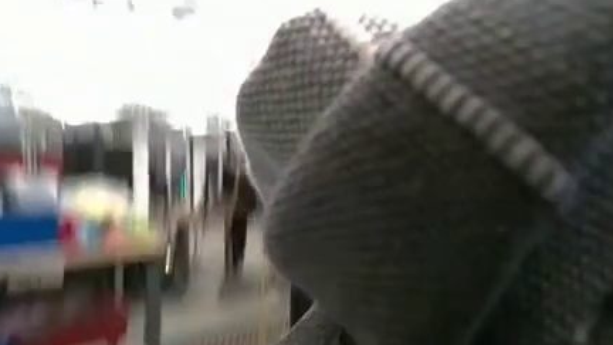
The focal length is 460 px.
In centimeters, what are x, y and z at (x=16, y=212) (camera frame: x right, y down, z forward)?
(-142.8, 19.8, 236.4)

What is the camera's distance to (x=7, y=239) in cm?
232.1

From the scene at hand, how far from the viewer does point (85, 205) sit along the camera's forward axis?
2586mm

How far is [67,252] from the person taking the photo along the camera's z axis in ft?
8.156

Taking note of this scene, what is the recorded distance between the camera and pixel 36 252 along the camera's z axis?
239.7 centimetres

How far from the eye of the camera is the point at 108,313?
2717 millimetres

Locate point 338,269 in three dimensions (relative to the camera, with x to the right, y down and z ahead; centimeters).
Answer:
(0.4, 1.3, 6.2)

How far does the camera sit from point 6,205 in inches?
92.62

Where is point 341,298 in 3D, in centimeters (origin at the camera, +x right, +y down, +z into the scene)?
(0.5, 1.7, 6.3)

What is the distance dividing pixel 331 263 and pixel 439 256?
0.048 ft

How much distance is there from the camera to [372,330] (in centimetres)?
6.0

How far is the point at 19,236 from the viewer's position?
2.353m

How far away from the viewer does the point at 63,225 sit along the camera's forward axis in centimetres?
249.3
